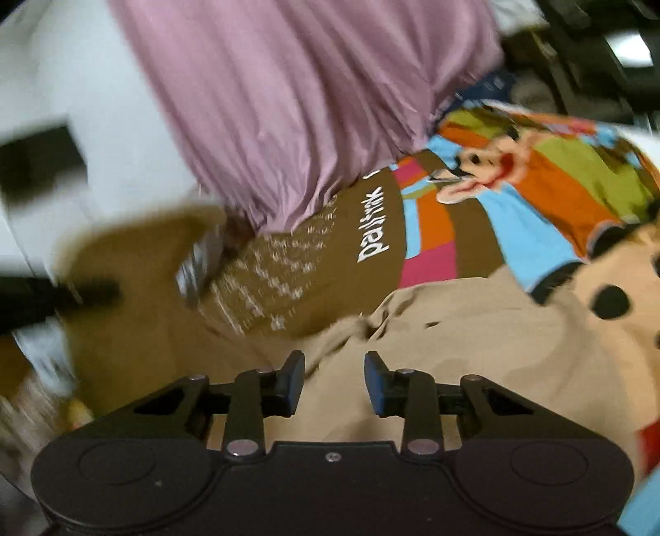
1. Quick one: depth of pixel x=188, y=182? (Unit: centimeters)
146.2 centimeters.
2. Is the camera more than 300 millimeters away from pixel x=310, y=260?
Yep.
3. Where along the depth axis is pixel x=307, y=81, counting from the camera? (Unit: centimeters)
105.0 centimeters.
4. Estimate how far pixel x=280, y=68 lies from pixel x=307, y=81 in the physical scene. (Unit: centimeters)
13.0 centimeters.
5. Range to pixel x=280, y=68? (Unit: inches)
39.8 inches.
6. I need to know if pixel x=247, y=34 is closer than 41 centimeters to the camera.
Nope.
